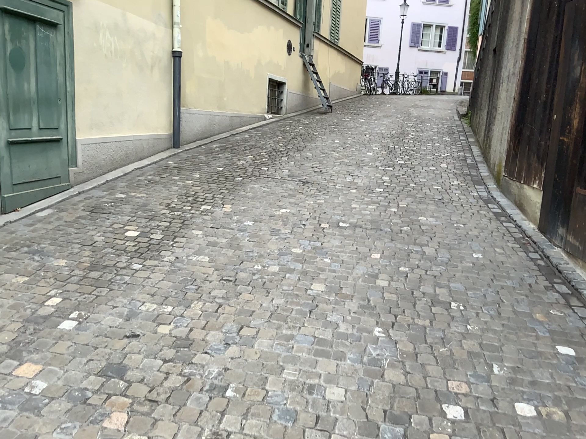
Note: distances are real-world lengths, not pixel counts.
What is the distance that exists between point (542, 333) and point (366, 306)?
1061 mm

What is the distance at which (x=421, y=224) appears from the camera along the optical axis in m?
4.80

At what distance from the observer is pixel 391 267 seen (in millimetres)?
3789

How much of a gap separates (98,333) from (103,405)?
60 cm

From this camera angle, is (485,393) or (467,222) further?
(467,222)

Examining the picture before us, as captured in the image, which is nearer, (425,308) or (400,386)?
(400,386)

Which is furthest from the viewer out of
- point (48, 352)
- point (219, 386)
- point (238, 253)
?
point (238, 253)

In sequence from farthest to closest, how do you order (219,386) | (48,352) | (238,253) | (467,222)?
(467,222) → (238,253) → (48,352) → (219,386)

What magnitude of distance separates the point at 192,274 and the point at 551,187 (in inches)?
129

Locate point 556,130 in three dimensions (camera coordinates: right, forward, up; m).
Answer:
(2.41, 4.38, 0.81)

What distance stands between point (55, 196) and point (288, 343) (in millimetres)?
3397

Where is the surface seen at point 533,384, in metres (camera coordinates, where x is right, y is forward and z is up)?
(1.25, 2.48, -0.84)

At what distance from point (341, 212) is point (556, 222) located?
1.96 m

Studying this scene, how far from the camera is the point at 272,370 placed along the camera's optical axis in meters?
2.46

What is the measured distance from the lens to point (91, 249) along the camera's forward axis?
374 cm

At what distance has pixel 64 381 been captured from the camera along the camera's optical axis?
225 cm

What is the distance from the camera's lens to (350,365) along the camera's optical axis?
2535 millimetres

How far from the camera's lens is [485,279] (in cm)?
369

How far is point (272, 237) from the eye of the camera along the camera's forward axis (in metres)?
4.23

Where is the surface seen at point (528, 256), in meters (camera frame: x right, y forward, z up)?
(2.09, 4.23, -0.32)

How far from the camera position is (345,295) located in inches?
130

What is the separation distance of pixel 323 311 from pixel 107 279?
4.79 ft
